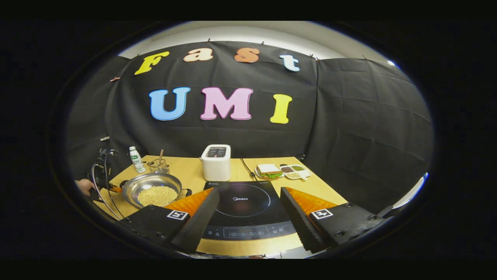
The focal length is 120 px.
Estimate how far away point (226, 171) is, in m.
0.50
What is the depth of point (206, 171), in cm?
48.3
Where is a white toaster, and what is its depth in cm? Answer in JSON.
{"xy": [216, 154], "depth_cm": 52.8}
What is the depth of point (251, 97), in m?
0.76
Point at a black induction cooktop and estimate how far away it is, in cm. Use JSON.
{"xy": [251, 217], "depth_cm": 29.3}
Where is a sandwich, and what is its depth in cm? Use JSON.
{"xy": [268, 171], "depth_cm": 55.2}
